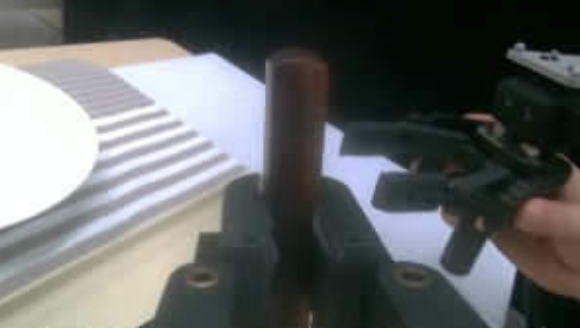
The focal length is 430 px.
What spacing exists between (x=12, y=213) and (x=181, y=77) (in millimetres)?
342

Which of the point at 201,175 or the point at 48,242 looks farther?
the point at 201,175

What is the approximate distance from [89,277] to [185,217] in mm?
95

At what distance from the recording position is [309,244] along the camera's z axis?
0.285 feet

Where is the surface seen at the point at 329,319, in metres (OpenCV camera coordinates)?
(0.007, 0.028, 0.076)

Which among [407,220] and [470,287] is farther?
[407,220]

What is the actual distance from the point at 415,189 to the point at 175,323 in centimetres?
20.9

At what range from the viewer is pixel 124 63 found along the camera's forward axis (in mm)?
558

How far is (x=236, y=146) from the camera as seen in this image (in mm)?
461

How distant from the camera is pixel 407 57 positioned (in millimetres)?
869

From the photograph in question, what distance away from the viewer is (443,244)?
46.4cm

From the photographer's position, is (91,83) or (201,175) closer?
(201,175)

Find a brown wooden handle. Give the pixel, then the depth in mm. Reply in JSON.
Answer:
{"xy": [295, 130], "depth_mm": 85}

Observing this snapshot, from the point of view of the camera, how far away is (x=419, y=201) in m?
0.250

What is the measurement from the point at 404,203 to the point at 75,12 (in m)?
1.464

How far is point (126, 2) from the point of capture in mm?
1248

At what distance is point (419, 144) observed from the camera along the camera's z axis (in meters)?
0.308

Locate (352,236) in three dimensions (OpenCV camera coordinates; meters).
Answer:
(0.011, 0.013, 0.076)
